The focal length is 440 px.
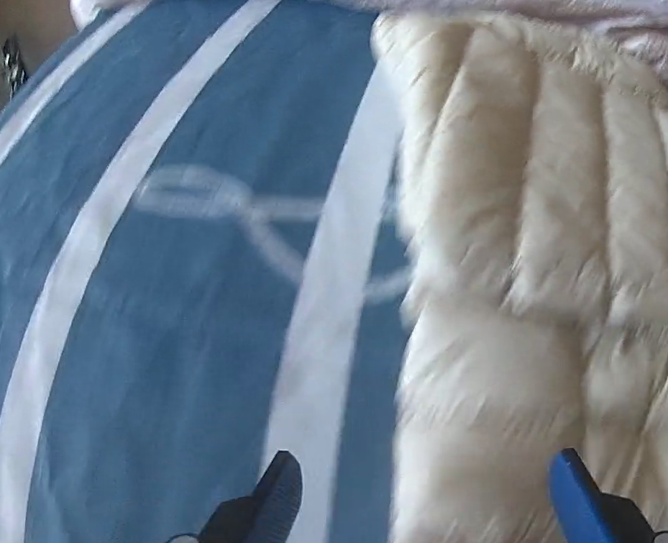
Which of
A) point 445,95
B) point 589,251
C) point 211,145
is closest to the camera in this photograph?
point 589,251

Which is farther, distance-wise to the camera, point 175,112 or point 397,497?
point 175,112

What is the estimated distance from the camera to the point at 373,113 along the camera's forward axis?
265 mm

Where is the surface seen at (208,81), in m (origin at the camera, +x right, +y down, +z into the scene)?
(-0.092, -0.133, 0.280)

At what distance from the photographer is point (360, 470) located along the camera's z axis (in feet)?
0.522

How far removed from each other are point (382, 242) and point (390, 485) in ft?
0.367

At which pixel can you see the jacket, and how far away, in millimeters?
(610, 382), 158 millimeters

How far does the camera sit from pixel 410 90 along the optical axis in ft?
0.688

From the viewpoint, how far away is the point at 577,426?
0.147 m

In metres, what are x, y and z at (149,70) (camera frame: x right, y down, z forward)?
(-0.145, -0.156, 0.292)

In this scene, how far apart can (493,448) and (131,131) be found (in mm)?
264

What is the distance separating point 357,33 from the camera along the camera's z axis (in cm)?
32.7

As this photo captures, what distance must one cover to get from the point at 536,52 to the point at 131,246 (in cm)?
29.2

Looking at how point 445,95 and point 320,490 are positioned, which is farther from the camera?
point 445,95

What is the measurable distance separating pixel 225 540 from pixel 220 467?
9.0 centimetres

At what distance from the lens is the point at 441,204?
17.6cm

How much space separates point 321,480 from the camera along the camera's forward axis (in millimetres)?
157

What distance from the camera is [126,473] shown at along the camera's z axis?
15.2cm
